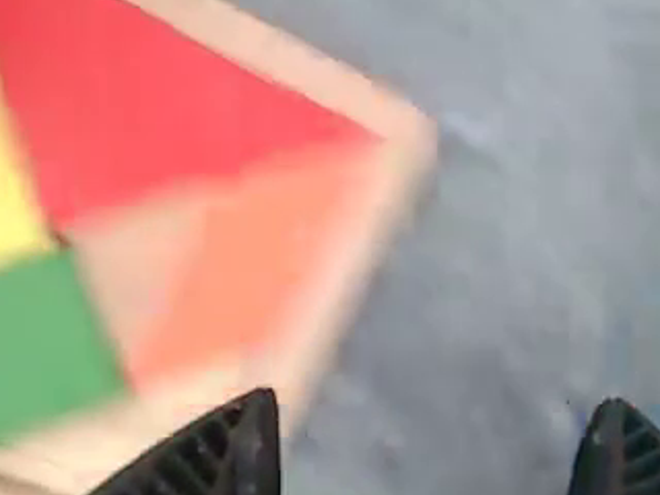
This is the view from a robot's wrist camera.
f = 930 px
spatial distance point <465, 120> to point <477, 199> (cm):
1.8
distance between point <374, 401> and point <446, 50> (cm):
8.2
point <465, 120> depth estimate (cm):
21.4
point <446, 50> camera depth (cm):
21.3
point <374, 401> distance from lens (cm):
21.3
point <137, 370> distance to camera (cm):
19.4
